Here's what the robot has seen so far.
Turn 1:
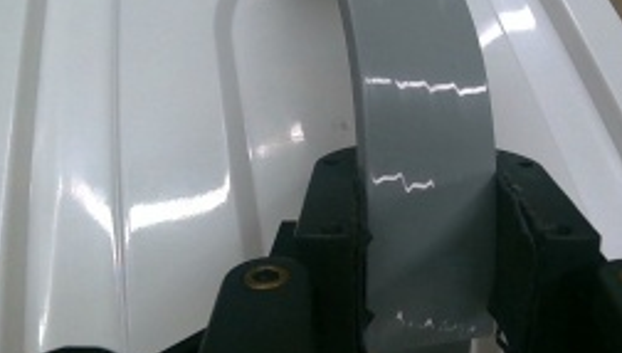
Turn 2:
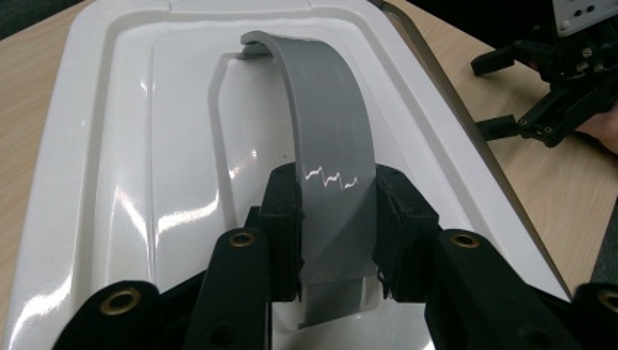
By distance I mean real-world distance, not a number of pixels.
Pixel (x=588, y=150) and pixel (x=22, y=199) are 54.7 centimetres apart.
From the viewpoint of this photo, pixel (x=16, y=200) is 26.1 centimetres away.
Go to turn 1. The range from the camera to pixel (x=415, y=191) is 8.9 centimetres.
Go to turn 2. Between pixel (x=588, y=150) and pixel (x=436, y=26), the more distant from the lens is pixel (x=436, y=26).
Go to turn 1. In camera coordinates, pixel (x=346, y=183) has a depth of 9.0 centimetres.
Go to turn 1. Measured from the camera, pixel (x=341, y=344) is 7.9 centimetres away.
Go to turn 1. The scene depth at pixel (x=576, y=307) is 7.3 centimetres.
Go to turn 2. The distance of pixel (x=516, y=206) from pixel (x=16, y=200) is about 44.2 centimetres.
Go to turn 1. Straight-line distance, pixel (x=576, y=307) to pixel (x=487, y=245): 2.0 centimetres.
